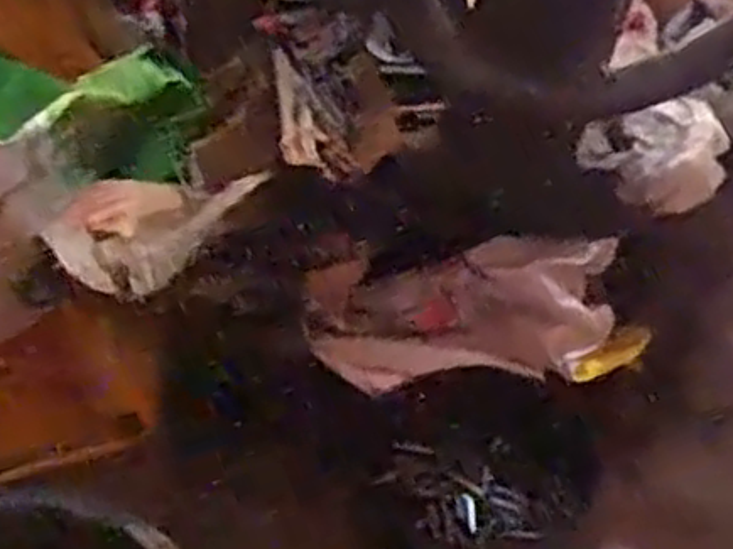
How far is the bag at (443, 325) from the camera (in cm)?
108.8
